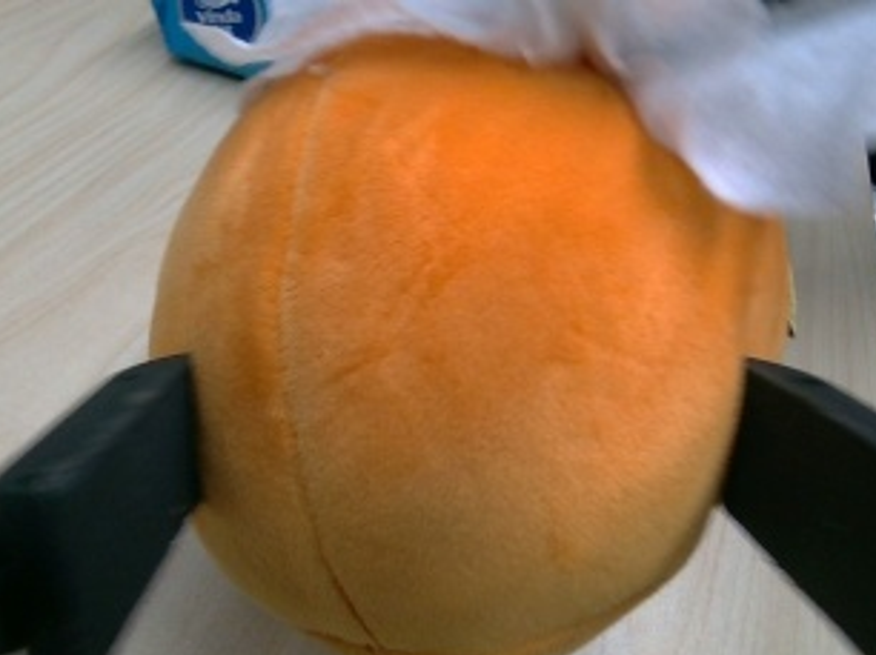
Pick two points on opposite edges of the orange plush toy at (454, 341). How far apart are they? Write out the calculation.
Actual span ≈ 8.4 cm
Opposite edges: (324, 638), (580, 57)
Span in the image = √((580 - 324)² + (638 - 57)²) = 635 px
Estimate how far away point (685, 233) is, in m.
0.083
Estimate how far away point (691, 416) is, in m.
0.074
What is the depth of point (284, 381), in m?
0.072
